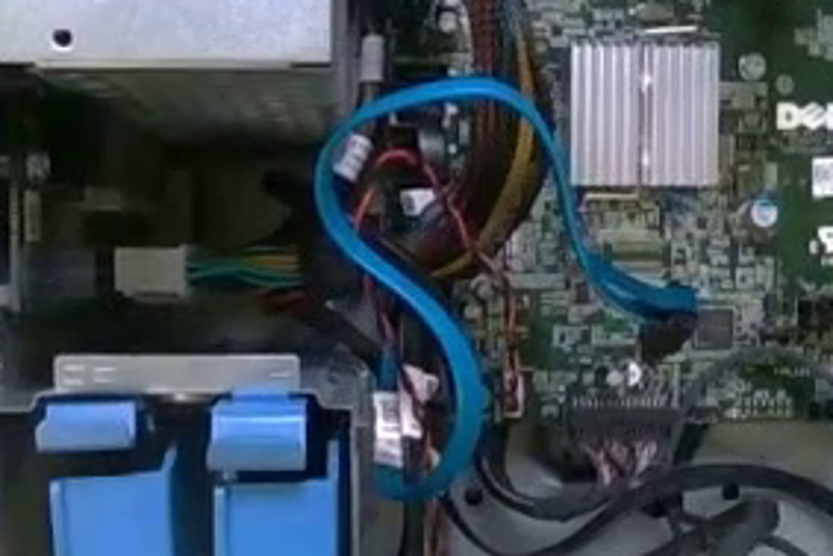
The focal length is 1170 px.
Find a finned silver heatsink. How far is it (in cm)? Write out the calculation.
Pixel: (643, 92)
Edges: (569, 113), (716, 113)
Size in the image = 716 − 569 = 147 px
Real size ≈ 4.4 cm
Depth = focal length × real size ÷ size in the image = 1170 × 4.4 ÷ 147 = 35.0 cm
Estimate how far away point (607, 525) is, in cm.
35.4
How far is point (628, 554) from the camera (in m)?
0.360
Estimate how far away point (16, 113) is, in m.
0.223
